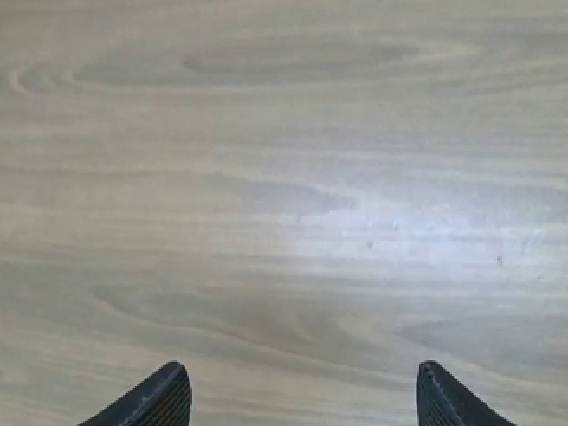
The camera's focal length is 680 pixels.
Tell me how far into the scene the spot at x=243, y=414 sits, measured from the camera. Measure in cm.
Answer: 38.0 cm.
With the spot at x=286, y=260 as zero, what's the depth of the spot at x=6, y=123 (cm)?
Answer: 13.9 cm.
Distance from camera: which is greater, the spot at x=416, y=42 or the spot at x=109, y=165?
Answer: The spot at x=109, y=165.
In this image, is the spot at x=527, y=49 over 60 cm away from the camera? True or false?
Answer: False.
